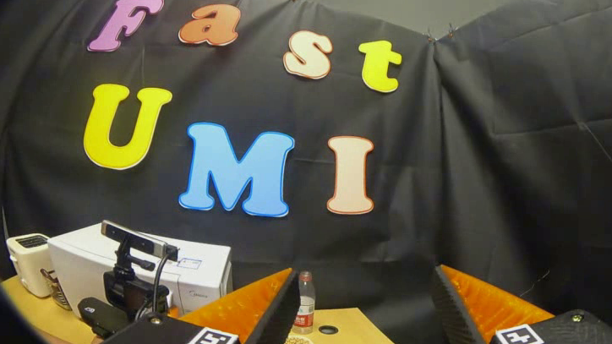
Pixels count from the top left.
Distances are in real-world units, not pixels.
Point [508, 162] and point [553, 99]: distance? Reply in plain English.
Measured in 3D, the distance from point [508, 162] to point [553, 99] is 27.3 centimetres.
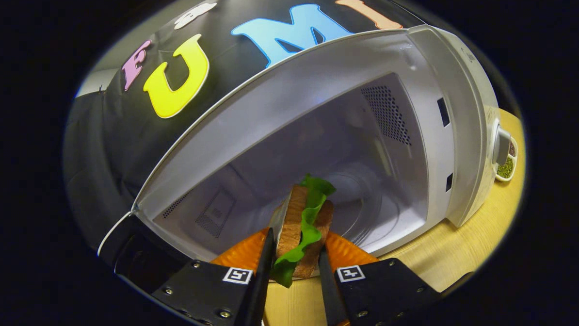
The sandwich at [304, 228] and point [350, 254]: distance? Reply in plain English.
Measured in 3D, the distance from the sandwich at [304, 228] to point [350, 254] is 4.0 centimetres.
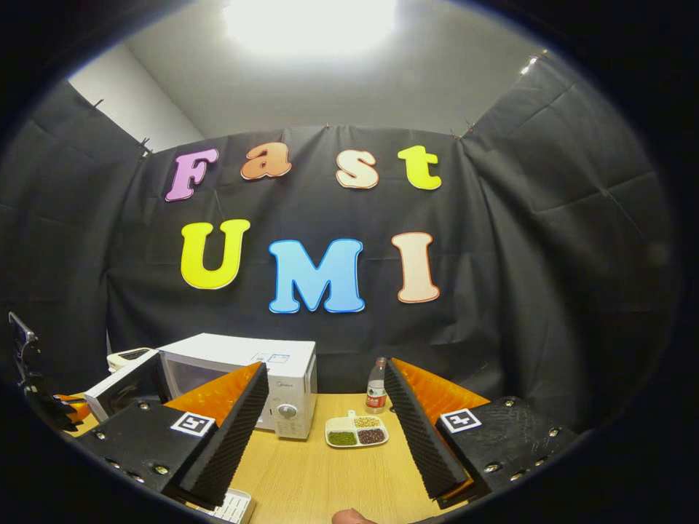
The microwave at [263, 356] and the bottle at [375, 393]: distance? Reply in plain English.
Measured in 3D, the distance from the microwave at [263, 356] to the bottle at [375, 393] is 32.2 centimetres.
